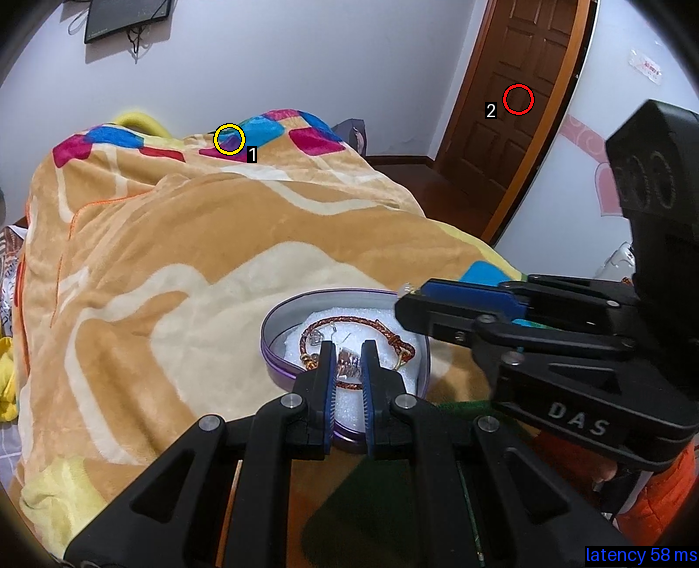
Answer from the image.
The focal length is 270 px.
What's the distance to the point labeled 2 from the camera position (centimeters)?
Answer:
116.8 centimetres or so.
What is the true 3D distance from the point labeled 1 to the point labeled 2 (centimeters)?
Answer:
172.1 centimetres or so.
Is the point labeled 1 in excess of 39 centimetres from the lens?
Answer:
Yes
